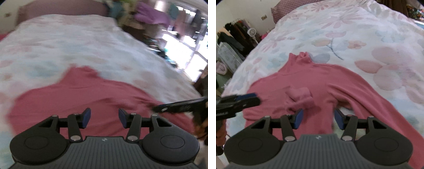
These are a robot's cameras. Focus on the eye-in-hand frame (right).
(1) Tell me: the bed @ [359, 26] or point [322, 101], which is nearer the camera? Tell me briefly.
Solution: Closer: point [322, 101]
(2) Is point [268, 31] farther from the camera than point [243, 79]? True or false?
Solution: True
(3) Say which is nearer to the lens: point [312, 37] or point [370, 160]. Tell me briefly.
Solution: Closer: point [370, 160]
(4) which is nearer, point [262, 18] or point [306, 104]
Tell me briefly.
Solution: Point [306, 104] sits closer.
